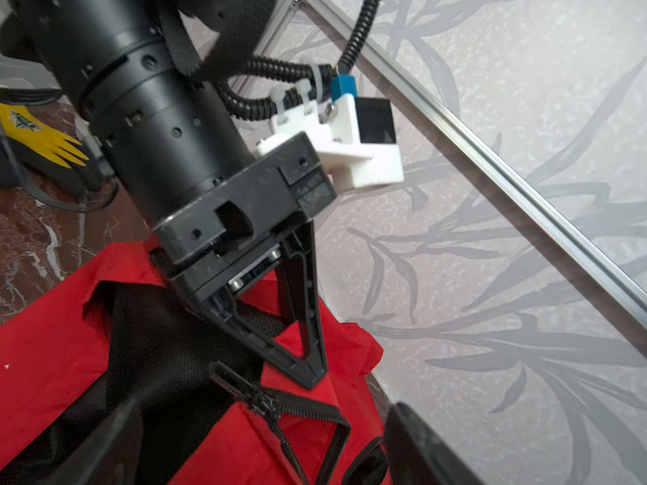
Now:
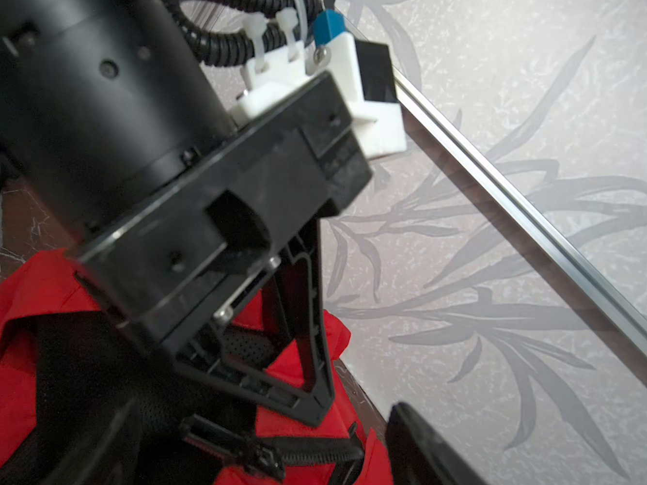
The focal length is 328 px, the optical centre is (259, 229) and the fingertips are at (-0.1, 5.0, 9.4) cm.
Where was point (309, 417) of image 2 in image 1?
[303, 380]
